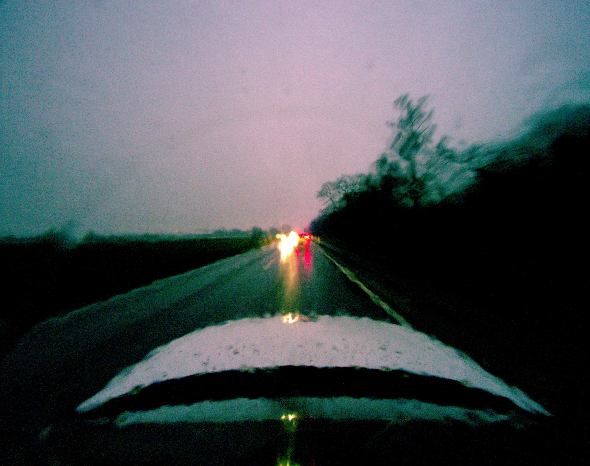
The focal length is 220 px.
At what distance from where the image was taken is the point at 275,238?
165 ft

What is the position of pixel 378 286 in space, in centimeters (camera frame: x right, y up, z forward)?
(238, -162, 665)

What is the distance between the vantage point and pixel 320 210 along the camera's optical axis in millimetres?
40993

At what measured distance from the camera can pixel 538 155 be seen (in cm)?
913

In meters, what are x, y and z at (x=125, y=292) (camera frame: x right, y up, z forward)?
(-5.65, -1.94, 7.17)

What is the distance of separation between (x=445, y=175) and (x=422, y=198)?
2235mm

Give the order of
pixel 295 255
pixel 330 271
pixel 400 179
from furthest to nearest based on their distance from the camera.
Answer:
pixel 295 255, pixel 400 179, pixel 330 271

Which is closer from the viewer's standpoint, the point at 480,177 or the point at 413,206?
the point at 480,177

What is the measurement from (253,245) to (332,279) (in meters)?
33.1

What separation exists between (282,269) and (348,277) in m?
2.90

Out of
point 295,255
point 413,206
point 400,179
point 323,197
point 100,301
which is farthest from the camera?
point 323,197

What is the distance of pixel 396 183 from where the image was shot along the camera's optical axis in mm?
16764

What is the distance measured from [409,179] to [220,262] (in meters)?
16.1

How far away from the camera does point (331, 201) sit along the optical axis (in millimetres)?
40435

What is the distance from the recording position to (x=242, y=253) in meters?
18.6

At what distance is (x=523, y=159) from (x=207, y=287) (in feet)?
47.5

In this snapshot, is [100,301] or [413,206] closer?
[100,301]

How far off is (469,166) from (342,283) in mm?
9881

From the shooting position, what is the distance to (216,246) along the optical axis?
43.6 m

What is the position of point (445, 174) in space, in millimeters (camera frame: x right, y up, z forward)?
(11295, 4359, 16998)

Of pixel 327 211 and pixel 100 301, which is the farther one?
pixel 327 211

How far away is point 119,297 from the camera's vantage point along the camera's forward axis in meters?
6.09

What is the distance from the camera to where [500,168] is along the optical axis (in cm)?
1025
